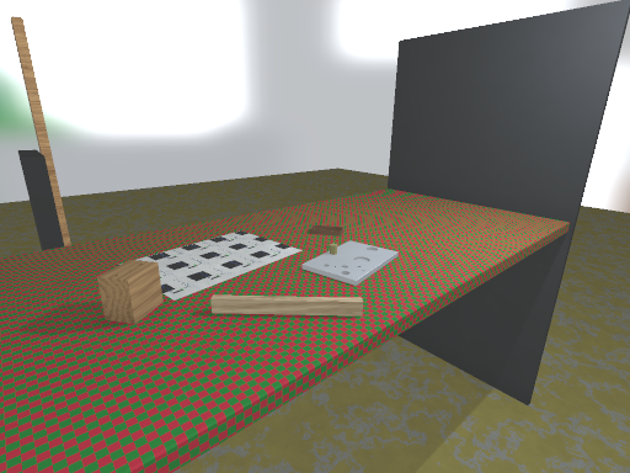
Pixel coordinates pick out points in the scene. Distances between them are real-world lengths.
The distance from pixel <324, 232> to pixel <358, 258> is 0.180 m.
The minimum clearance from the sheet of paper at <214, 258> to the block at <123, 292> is 0.013 m.
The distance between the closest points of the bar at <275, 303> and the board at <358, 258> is 0.086 m.
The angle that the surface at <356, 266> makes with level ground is 3°.
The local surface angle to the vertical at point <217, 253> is 90°.
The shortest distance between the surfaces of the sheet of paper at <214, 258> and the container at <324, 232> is 0.101 m.
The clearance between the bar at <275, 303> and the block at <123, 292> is 0.085 m.
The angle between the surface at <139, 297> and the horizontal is 90°.
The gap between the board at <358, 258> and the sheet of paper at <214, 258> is 0.060 m.
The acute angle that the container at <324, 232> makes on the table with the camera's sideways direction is 11°.
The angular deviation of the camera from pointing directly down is 72°.
